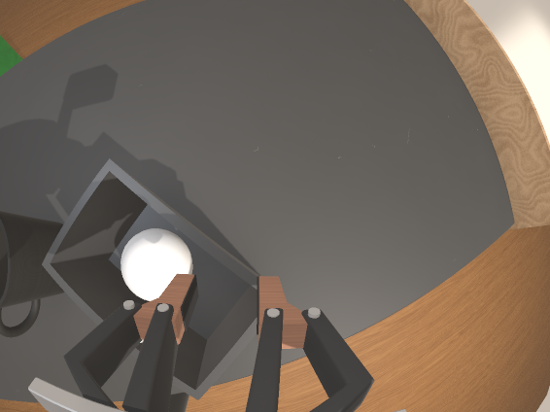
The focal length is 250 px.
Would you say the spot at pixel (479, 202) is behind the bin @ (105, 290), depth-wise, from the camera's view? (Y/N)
Y
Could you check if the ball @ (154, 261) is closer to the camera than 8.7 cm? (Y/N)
N
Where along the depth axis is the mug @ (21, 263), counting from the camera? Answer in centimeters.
10 cm
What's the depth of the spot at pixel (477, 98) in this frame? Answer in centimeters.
32 cm
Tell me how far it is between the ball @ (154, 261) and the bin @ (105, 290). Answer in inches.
2 in
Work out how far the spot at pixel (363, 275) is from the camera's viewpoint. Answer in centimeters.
23 cm
